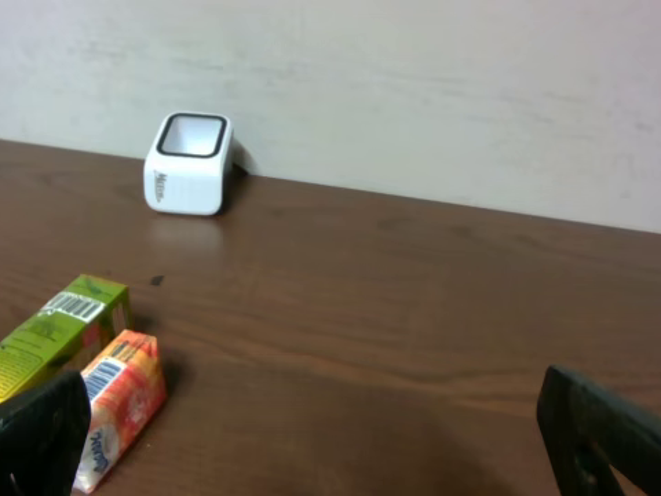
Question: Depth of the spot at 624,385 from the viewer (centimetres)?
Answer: About 34.3 cm from the camera.

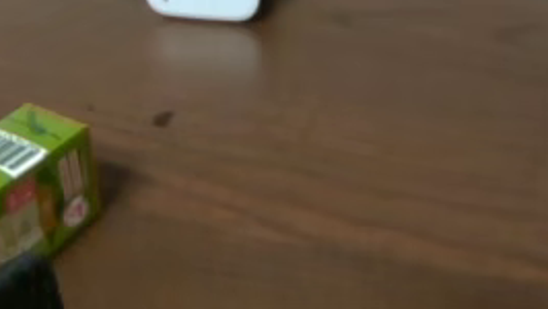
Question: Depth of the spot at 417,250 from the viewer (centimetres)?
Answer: About 32.6 cm from the camera.

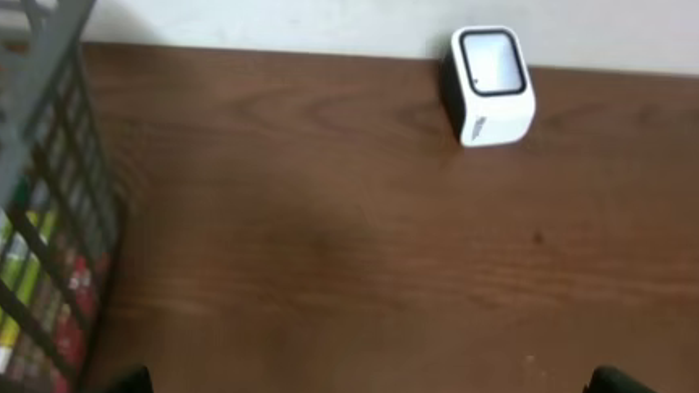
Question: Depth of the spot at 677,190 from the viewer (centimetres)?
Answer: About 63.4 cm from the camera.

